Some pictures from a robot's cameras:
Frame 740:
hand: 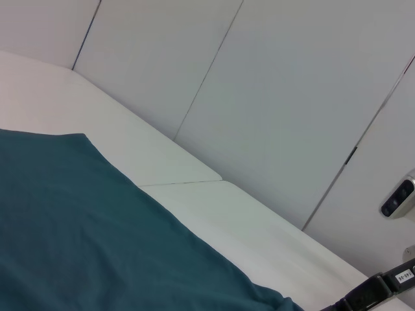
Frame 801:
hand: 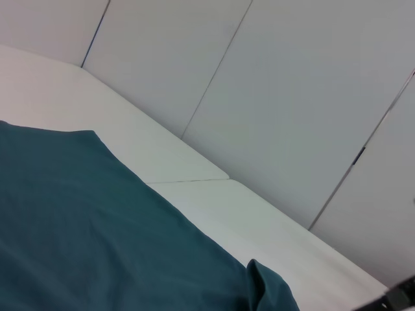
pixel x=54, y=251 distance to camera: 37 centimeters
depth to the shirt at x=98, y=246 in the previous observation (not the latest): 42 centimeters
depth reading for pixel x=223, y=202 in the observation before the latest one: 75 centimeters
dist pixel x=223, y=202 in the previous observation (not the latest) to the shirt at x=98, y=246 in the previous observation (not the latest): 36 centimeters
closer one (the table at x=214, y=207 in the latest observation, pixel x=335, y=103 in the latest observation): The table at x=214, y=207 in the latest observation
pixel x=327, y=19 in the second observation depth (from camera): 82 centimeters
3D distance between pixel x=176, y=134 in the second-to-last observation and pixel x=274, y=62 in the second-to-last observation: 30 centimeters
